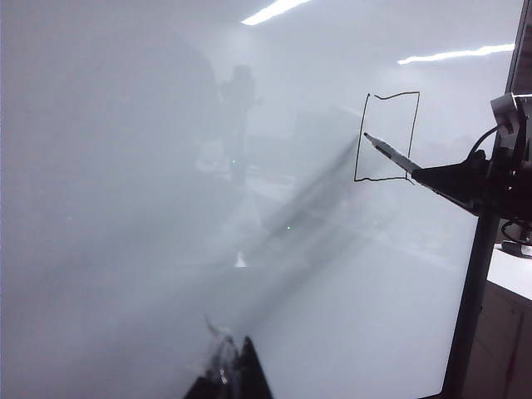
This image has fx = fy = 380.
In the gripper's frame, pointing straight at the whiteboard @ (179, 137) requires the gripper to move down.
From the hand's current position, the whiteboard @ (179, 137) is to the left.
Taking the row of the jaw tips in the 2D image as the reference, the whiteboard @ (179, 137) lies above it.
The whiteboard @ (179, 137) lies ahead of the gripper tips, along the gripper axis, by 34.7 cm.
